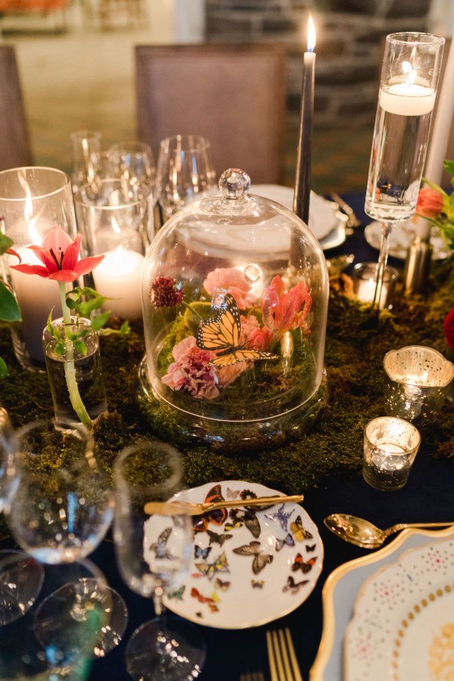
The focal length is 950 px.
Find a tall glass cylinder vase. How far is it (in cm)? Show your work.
Position in the image: (401, 133)
Opposite edges: (374, 304), (417, 32)
Span in pixels = sqrt((417 - 374)^2 + (304 - 32)^2) = 275 px
True span: about 31.8 cm
Distance from the camera = focal length * true span / span in pixels = 950 * 31.8 / 275 = 109.9 cm
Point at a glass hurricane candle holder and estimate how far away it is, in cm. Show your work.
Position in the image: (115, 240)
Opposite edges: (109, 180), (125, 318)
Span in pixels = sqrt((125 - 109)^2 + (318 - 180)^2) = 139 px
True span: about 18.0 cm
Distance from the camera = focal length * true span / span in pixels = 950 * 18.0 / 139 = 123.0 cm
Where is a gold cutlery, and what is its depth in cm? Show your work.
Position in the image: (213, 505)
Opposite edges: (143, 509), (303, 499)
Span in pixels = sqrt((303 - 143)^2 + (509 - 499)^2) = 160 px
True span: about 15.7 cm
Distance from the camera = focal length * true span / span in pixels = 950 * 15.7 / 160 = 93.2 cm
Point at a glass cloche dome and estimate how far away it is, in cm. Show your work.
Position in the image: (233, 319)
Opposite edges: (233, 448), (235, 168)
Span in pixels = sqrt((235 - 233)^2 + (448 - 168)^2) = 280 px
True span: about 31.1 cm
Distance from the camera = focal length * true span / span in pixels = 950 * 31.1 / 280 = 105.5 cm
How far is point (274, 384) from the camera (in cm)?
103.9
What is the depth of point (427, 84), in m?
1.082
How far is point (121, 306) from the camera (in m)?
1.230
